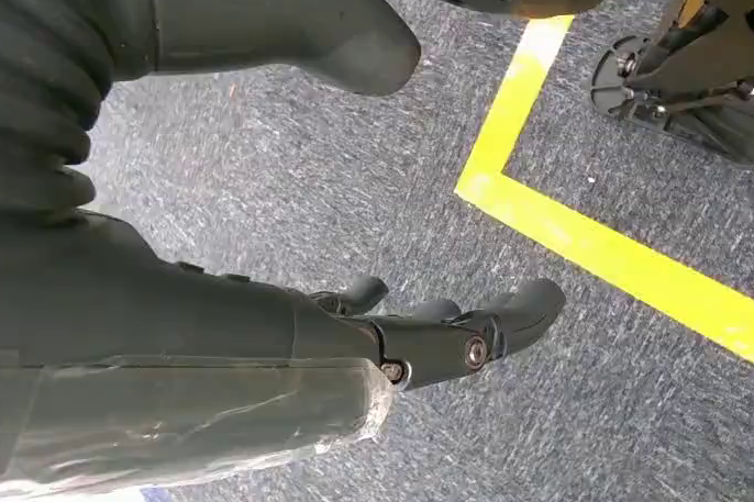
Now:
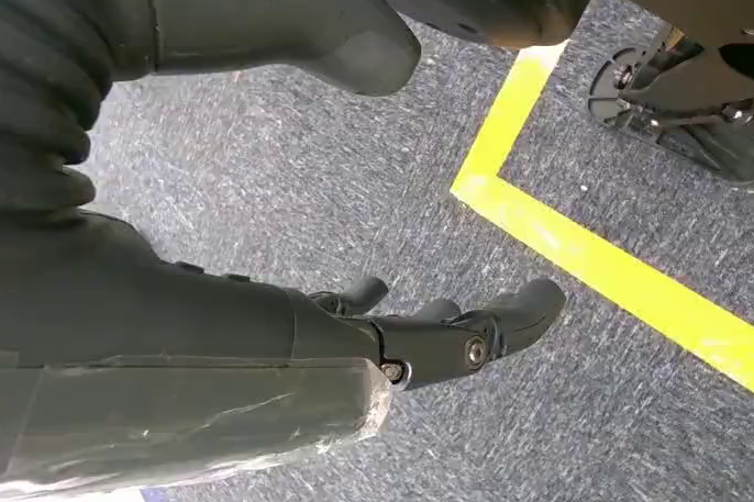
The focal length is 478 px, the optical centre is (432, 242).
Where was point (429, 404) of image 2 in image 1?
[445, 409]
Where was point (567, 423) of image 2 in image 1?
[588, 420]
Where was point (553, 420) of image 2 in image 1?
[573, 418]
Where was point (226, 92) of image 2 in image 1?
[222, 107]
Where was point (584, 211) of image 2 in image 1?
[593, 203]
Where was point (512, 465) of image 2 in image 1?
[534, 466]
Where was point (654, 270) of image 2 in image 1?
[668, 259]
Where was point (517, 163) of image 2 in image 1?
[521, 159]
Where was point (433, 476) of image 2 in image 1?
[453, 482]
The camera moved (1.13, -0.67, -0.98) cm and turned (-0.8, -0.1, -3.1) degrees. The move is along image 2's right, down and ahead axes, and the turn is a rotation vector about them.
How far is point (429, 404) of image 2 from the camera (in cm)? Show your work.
Same point in image 1: (445, 409)
Lens distortion: small
Corrected for the turn = (445, 409) rotated by (0.8, 0.1, 3.1) degrees = (437, 402)
Disparity in x = 437 - 429 = 8 px, too small to triangulate
Estimated depth: about 71.4 cm
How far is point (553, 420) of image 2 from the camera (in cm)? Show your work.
Same point in image 1: (573, 418)
Lens distortion: small
Corrected for the turn = (573, 418) rotated by (0.8, 0.1, 3.1) degrees = (564, 418)
Disparity in x = 564 - 553 = 11 px
Pixels from centre = 564 - 432 = 132 px
Depth = (focal length * move right - pixels from centre * move ahead) / disparity = (478 * 1.13 - 132 * (-0.98)) / 11 = (540.14 - (-129.36)) / 11 = 669.5 / 11 = 60.9 cm
